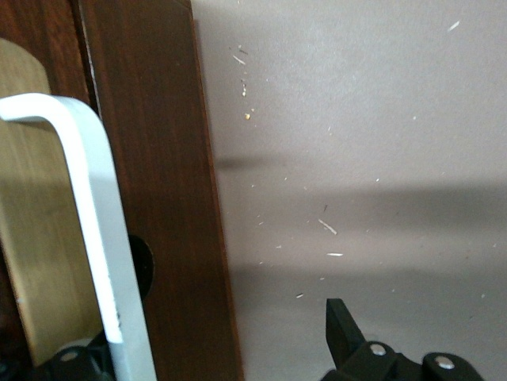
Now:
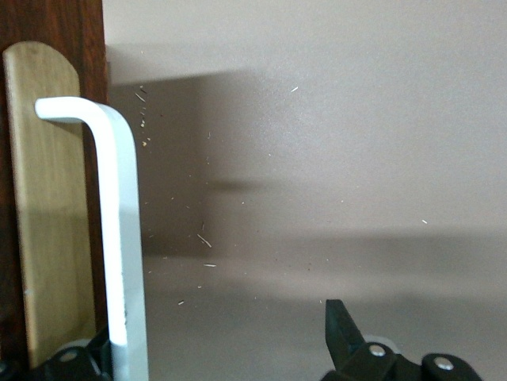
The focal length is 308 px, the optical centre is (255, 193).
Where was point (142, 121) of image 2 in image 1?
[244, 89]
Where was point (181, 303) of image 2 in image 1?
[299, 296]
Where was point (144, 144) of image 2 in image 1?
[247, 116]
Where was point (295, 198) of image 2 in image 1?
[451, 170]
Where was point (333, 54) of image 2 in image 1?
out of view
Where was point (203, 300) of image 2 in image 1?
[327, 293]
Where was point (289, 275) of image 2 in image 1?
[439, 264]
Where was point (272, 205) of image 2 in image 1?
[417, 181]
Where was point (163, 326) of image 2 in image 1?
[279, 320]
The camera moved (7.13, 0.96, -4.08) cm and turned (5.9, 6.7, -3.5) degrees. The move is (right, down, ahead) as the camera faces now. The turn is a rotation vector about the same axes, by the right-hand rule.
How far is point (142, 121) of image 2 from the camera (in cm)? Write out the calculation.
In image 1: (244, 89)
Lens distortion: small
Corrected for the turn = (244, 89) rotated by (-5.9, -6.7, 3.5) degrees = (214, 121)
Shift in x = 214 - 142 = 72 px
Pixels from centre = 214 - 255 = -41 px
Depth = (focal length * move right - pixels from centre * move ahead) / shift = (308 * 7.13 - (-41) * (-4.08)) / 72 = (2196.04 - 167.28) / 72 = 2028.76 / 72 = 28.2 cm
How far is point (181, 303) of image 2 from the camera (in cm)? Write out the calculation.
In image 1: (299, 296)
Lens distortion: small
Corrected for the turn = (299, 296) rotated by (-5.9, -6.7, 3.5) degrees = (256, 333)
Shift in x = 256 - 181 = 75 px
Pixels from centre = 256 - 255 = 1 px
Depth = (focal length * move right - pixels from centre * move ahead) / shift = (308 * 7.13 - 1 * (-4.08)) / 75 = (2196.04 - (-4.08)) / 75 = 2200.12 / 75 = 29.3 cm
